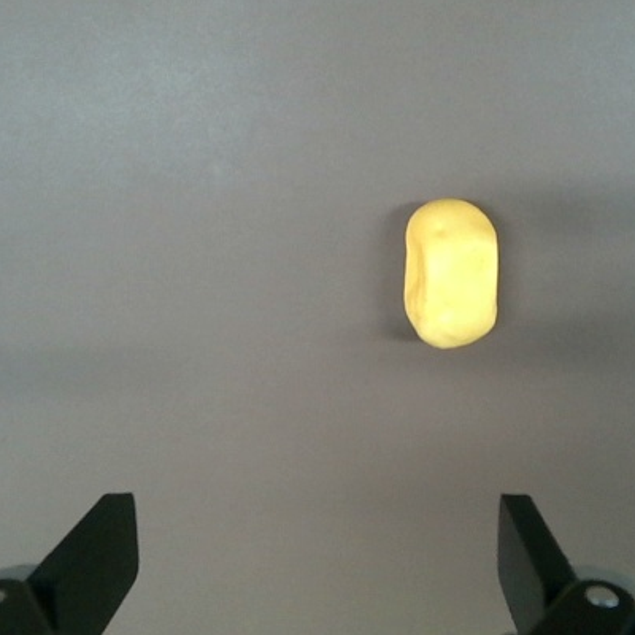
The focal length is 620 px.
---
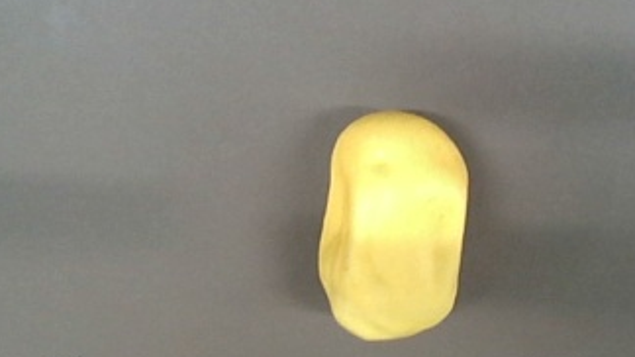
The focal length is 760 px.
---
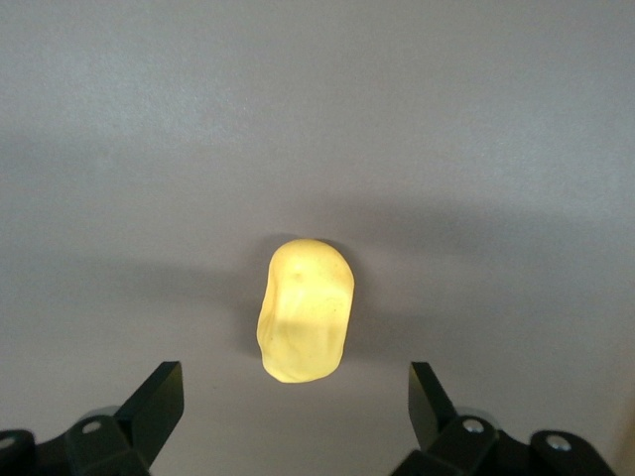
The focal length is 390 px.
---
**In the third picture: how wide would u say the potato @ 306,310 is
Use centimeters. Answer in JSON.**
{"answer_cm": 5.6}

